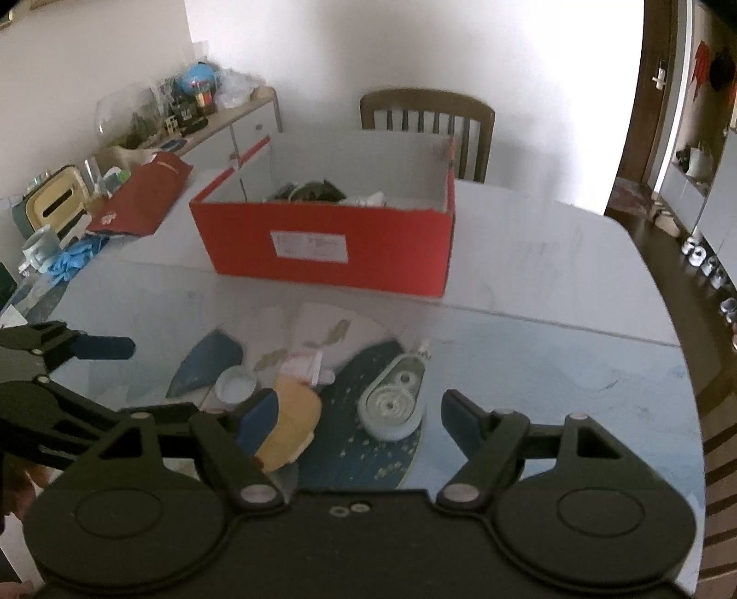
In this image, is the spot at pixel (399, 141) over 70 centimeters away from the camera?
No.
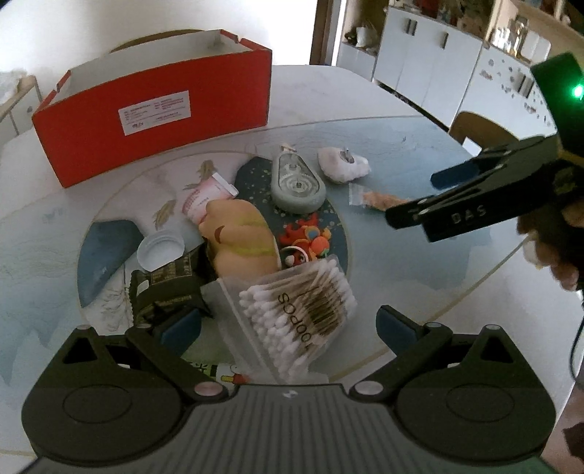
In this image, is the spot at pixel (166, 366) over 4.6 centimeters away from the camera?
Yes.
